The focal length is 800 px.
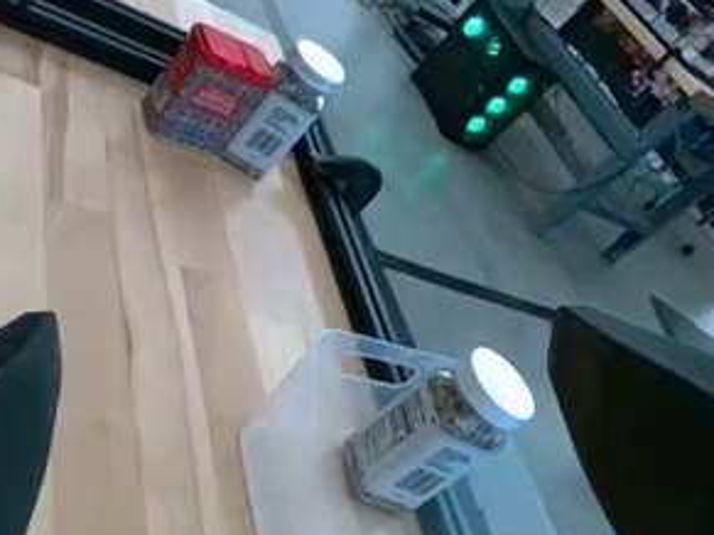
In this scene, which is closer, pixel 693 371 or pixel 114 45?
pixel 693 371

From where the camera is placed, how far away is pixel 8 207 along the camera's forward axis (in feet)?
1.42

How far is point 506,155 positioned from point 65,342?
145.30 inches

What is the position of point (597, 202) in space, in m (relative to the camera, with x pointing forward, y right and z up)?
(3.747, 1.036, 0.294)

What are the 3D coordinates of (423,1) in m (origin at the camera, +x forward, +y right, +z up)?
(4.458, 0.349, 1.470)

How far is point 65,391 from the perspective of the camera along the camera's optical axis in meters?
0.38

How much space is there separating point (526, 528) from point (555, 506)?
193.4 cm

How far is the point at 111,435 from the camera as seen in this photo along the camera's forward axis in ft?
1.27

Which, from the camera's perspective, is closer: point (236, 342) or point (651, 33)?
point (236, 342)

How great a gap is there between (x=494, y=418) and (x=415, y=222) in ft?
7.98

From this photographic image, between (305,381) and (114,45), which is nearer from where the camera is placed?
(305,381)

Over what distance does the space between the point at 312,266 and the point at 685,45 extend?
3.35 m

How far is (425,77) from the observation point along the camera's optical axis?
3855 mm

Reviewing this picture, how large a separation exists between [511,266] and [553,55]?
1038 millimetres

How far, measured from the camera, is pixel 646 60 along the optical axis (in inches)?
139.49

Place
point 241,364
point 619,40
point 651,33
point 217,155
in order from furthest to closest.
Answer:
1. point 619,40
2. point 651,33
3. point 217,155
4. point 241,364

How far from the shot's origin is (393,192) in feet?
9.46

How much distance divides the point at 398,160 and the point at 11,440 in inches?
120.00

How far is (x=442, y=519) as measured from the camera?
1.613ft

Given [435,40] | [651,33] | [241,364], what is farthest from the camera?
[435,40]

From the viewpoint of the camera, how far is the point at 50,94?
525 mm

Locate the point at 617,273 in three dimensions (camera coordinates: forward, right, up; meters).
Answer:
(3.854, 1.144, -0.020)

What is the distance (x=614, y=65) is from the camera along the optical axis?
3637 millimetres
